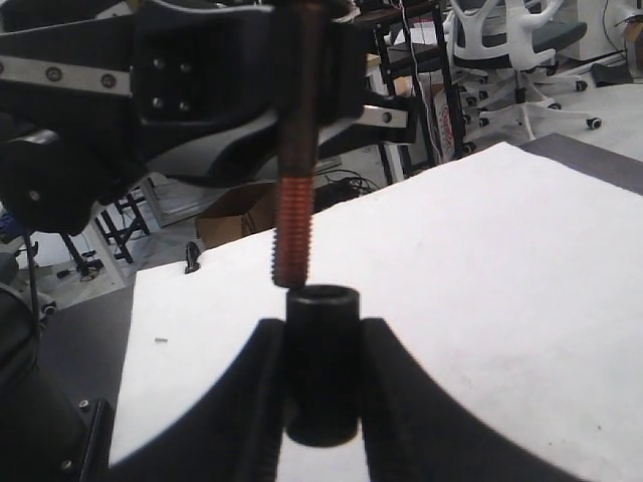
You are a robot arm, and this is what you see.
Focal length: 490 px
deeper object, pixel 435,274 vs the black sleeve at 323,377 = Pixel 435,274.
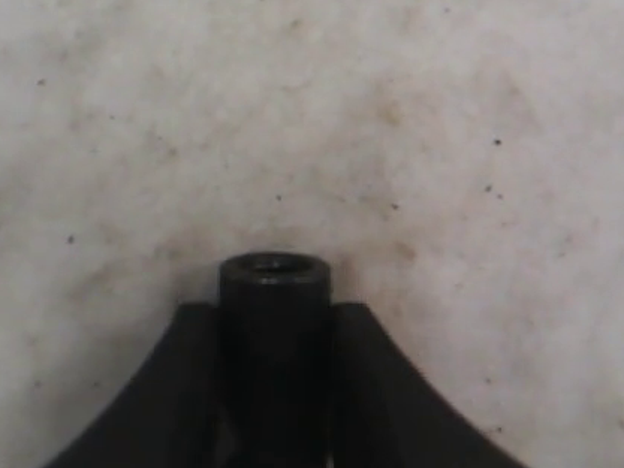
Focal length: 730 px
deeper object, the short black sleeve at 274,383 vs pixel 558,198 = Pixel 558,198.
